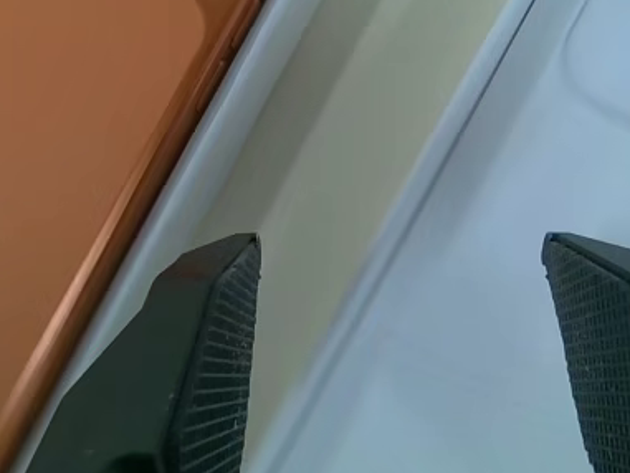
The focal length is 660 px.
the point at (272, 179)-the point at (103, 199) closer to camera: point at (103, 199)
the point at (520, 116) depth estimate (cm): 14.2
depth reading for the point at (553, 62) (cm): 14.3
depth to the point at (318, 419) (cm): 13.7
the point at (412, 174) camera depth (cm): 14.5
